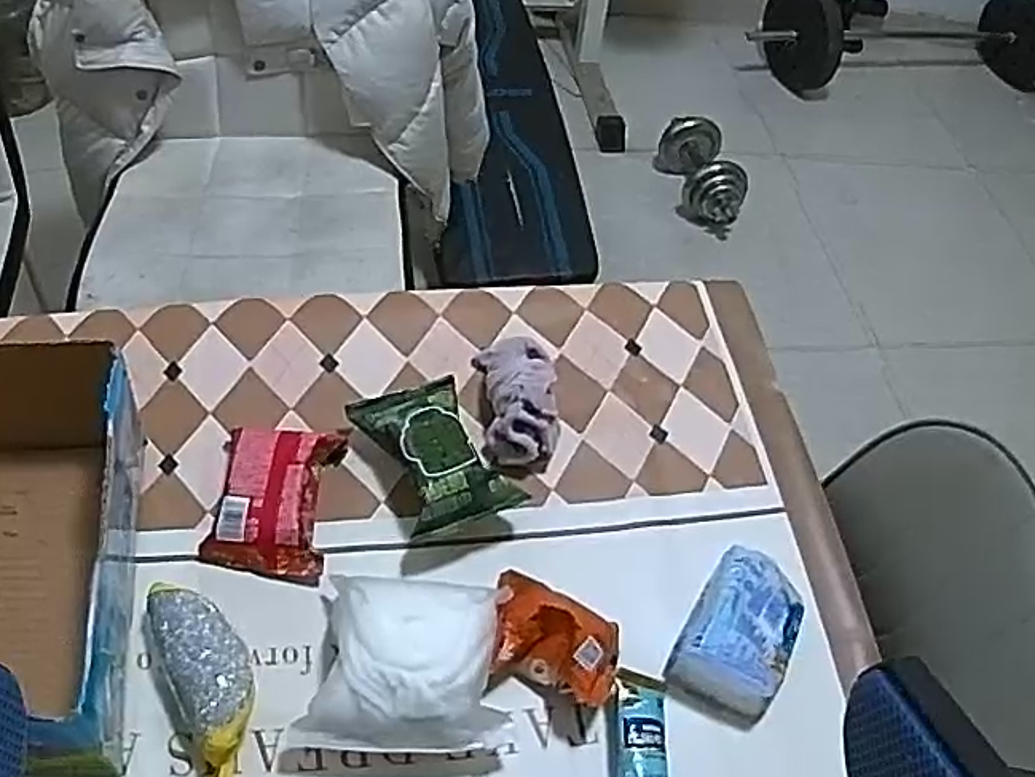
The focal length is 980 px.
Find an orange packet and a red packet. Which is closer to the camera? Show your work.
Orange packet: at (554, 637), depth ≈ 57.1 cm
Red packet: at (268, 500), depth ≈ 62.9 cm
Compare the depths: 57.1 < 62.9
Answer: orange packet
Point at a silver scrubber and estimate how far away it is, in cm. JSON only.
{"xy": [204, 667], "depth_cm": 54.7}
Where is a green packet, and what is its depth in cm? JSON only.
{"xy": [437, 452], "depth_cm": 64.2}
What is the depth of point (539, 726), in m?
0.570
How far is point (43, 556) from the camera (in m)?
0.611
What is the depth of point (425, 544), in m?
0.648
